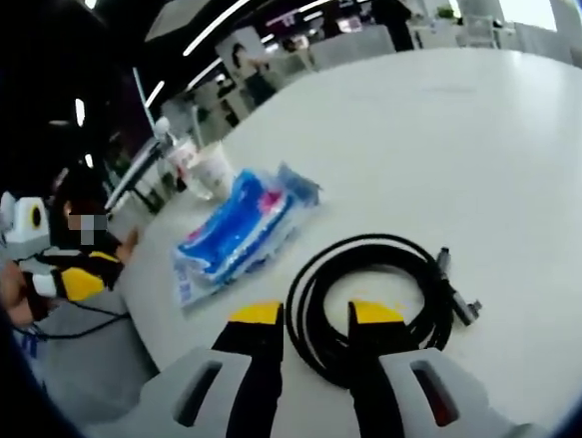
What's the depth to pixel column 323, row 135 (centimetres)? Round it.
33 cm
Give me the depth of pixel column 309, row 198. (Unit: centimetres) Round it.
21 cm
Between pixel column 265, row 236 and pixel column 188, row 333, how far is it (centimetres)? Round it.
14 cm
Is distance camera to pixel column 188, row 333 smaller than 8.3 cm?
no
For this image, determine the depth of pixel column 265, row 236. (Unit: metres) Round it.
0.22 m
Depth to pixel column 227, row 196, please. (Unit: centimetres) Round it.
34 cm
